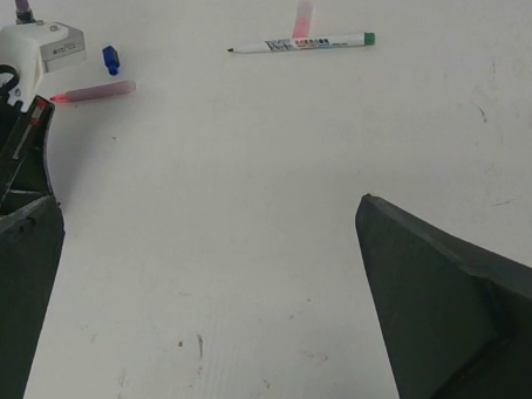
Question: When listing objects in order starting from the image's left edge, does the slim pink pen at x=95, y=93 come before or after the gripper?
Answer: Before.

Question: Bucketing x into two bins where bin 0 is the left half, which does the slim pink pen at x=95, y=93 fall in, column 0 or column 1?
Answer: Column 0.

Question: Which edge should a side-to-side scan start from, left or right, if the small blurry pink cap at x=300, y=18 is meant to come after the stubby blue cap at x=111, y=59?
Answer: Left.

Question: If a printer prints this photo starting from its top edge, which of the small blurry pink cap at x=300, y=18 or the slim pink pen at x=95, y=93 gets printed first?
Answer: The small blurry pink cap.

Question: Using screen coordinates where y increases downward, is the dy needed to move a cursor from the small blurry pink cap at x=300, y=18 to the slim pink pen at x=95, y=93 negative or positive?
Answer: Positive.

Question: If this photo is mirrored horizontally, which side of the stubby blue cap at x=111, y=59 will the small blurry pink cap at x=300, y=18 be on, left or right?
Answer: Left.

